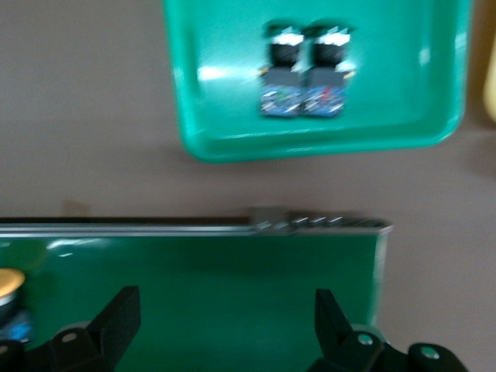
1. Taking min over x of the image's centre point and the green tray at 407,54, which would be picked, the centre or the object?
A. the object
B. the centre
B
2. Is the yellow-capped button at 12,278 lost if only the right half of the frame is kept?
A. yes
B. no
A
